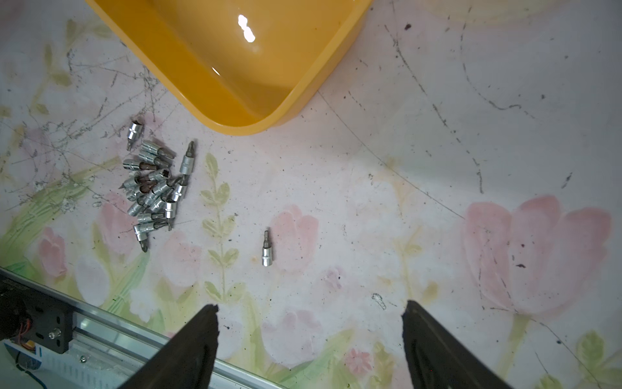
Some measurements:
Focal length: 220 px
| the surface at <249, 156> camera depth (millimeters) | 220 |
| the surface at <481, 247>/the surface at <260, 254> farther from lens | surface at <260, 254> |
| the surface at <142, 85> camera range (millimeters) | 233 |
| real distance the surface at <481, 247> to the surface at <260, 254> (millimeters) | 208 |
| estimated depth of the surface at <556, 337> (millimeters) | 187 |
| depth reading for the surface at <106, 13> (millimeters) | 156 |
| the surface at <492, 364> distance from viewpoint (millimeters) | 202 |
